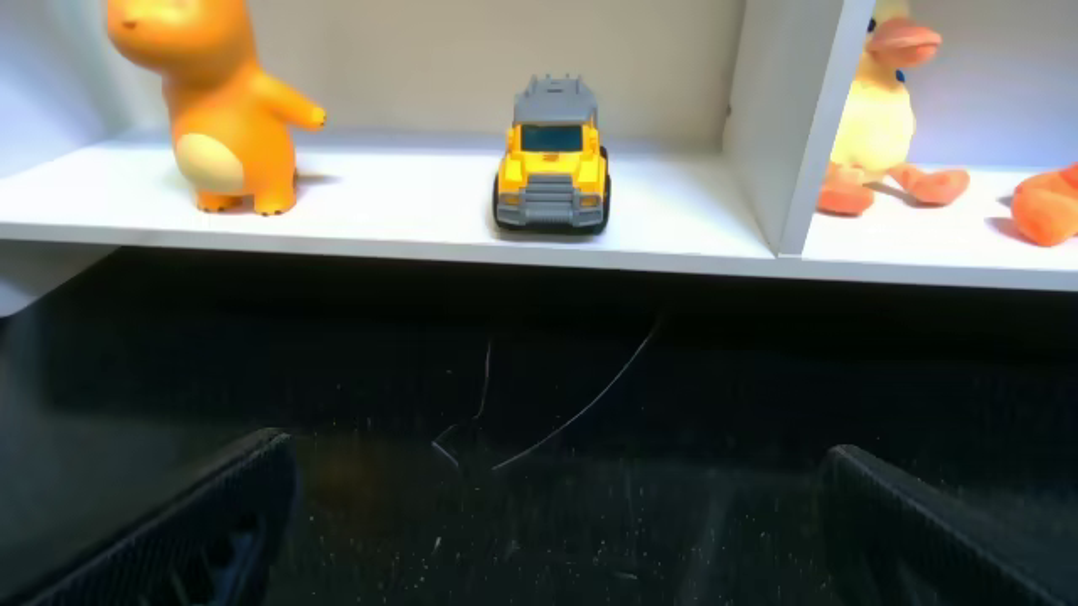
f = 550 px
Question: If this photo were rotated 90 degrees counterclockwise, would the plush duck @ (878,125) be below or above the toy truck?
Answer: Above

Question: Pulling the plush duck toward the side edge of the photo it's closest to: right or left?
Answer: Right

Question: Turning the camera which way, left or right, would fail to move the orange toy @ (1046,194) toward the centre of the frame?
Answer: Left

Question: If someone pokes the right side of the orange toy from the camera's perspective, does it slide farther or closer with respect to the toy truck?
Answer: Closer

